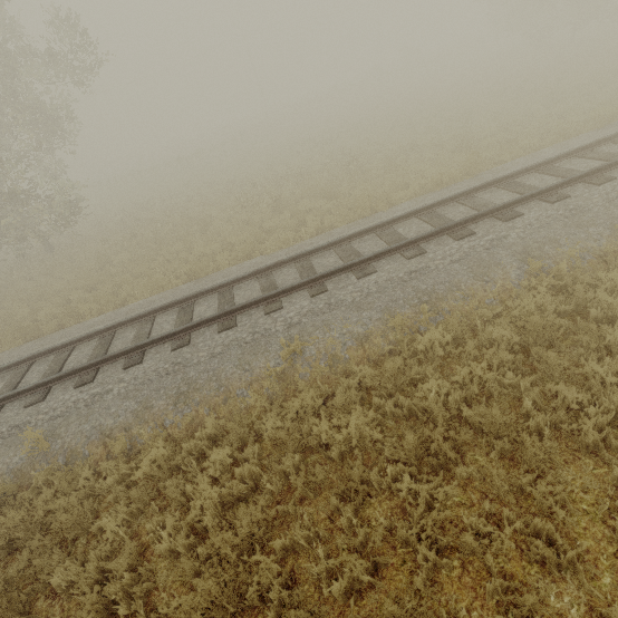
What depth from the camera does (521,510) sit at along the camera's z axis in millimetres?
4027

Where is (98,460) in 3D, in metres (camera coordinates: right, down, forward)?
(-3.74, 2.70, 6.50)

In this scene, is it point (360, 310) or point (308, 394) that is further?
point (360, 310)

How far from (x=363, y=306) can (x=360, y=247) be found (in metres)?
2.48

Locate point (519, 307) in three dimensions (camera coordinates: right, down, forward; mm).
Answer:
(3589, -30, 5952)

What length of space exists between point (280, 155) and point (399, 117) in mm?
8661

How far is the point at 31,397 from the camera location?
312 inches

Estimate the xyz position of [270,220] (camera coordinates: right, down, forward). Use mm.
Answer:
(-1561, -3640, 14754)

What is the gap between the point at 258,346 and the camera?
7304 mm

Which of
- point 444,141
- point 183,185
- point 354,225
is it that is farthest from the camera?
point 183,185

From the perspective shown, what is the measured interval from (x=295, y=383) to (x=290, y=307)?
191 centimetres

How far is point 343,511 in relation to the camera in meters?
4.26

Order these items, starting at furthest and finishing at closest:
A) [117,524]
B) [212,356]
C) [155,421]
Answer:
[212,356] → [155,421] → [117,524]

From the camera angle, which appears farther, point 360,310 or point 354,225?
point 354,225

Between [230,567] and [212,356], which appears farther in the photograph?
[212,356]

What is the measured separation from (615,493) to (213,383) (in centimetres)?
607

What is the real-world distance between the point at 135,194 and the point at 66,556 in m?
30.2

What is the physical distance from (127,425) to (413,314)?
5715 mm

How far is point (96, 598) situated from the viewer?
14.3 ft

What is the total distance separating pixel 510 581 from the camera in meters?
3.56

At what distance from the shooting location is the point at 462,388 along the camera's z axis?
5601 mm
